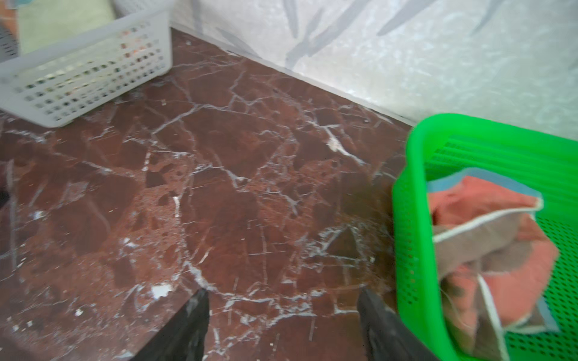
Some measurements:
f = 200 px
Sharing only one half of the picture, right or left, which half would mostly leave out the white basket seen at column 57, row 81?
a. left b. right
Answer: b
To get the green basket seen at column 452, row 142 out of the picture by the longest sideways route, do I slide it left or right?
a. right b. left
Answer: b
